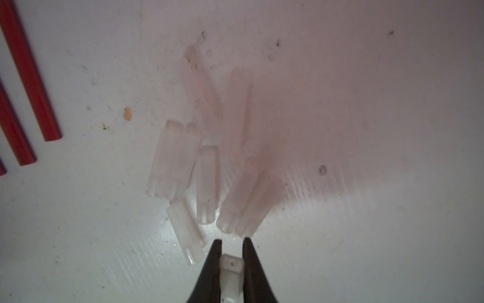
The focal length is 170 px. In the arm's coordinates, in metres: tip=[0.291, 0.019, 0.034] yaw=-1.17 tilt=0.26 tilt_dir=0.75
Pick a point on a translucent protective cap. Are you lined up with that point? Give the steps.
Translucent protective cap: pixel (185, 227)
Where the gripper would land: (234, 247)
Offset right in the picture: about -0.039 m
Offset up in the picture: about -0.011 m, after correcting for the viewing angle (in raw pixels, the point is above the landing spot)
Picture right, in the arm's axes = (cos(yaw), sin(yaw)) = (cos(-1.17), sin(-1.17)) = (0.390, -0.921)
Picture up, in the arm's axes = (-sin(yaw), cos(yaw)) = (0.921, 0.390)
Move = offset right * picture right + offset up * picture up = -0.039 * (0.390, -0.921) + (-0.011) * (0.921, 0.390) = (-0.025, 0.032) m
Target = tip + move = (0.291, 0.019) + (-0.025, 0.032) = (0.266, 0.051) m
Distance to move = sqrt((-0.025)^2 + 0.032^2) = 0.041 m
Lined up (within 0.02 m)? 0.041 >= 0.02, so no
